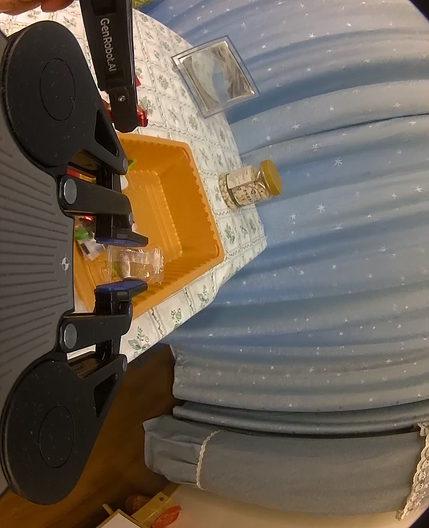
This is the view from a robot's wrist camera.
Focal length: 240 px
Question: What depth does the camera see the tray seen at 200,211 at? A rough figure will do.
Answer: 411 millimeters

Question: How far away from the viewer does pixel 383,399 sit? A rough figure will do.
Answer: 709 millimeters

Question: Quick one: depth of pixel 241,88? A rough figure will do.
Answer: 547 millimeters

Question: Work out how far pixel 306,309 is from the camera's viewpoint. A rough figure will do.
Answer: 850 millimeters

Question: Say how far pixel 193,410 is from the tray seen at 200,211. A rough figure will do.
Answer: 1232 millimeters

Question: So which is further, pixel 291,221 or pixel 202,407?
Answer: pixel 202,407

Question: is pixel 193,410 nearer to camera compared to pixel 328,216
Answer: no

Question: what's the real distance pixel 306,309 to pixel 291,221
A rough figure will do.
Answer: 330 millimeters

